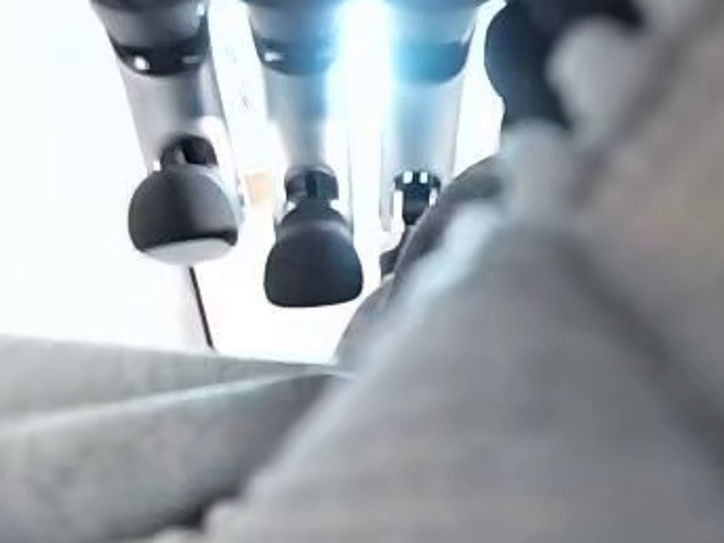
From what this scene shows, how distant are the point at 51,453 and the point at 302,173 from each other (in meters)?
0.12

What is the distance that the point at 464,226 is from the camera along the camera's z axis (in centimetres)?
7.2

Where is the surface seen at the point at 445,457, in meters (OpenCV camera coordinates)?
(0.007, 0.015, 0.051)

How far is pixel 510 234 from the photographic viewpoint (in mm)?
65

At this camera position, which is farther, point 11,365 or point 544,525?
point 11,365

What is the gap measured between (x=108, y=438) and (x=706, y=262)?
0.174ft

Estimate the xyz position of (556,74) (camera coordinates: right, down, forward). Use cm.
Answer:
(1.6, -1.6, 5.4)

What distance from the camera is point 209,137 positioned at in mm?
147

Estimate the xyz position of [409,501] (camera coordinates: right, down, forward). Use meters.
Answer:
(0.004, 0.018, 0.050)

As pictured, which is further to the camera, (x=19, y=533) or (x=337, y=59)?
(x=337, y=59)

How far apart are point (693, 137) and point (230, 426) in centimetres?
4.7

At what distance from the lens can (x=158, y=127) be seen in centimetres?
14.0

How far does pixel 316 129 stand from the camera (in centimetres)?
15.6

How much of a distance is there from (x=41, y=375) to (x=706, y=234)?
6.2 centimetres

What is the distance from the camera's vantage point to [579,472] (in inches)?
1.89

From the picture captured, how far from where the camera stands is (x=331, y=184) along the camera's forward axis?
183 mm

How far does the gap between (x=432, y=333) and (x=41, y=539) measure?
3.8cm

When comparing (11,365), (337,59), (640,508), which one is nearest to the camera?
(640,508)

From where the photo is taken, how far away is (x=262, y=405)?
6.5cm

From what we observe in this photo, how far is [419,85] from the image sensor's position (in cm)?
13.3

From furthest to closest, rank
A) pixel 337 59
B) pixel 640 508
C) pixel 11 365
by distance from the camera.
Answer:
pixel 337 59, pixel 11 365, pixel 640 508
